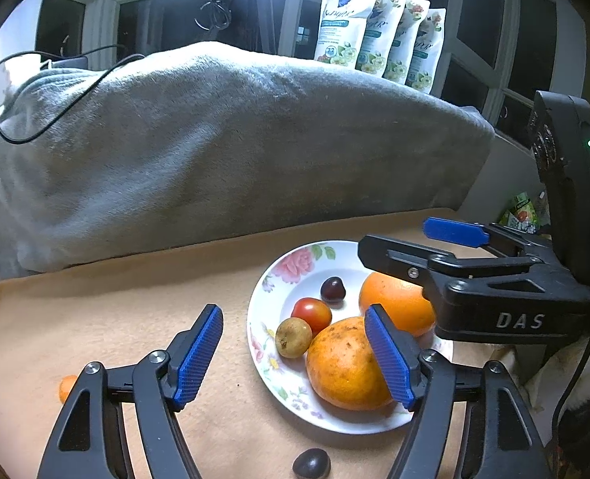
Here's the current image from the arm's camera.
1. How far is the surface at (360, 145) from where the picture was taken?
22.9 cm
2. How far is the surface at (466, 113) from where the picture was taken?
25.9 cm
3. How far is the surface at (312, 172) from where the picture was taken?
22.6 cm
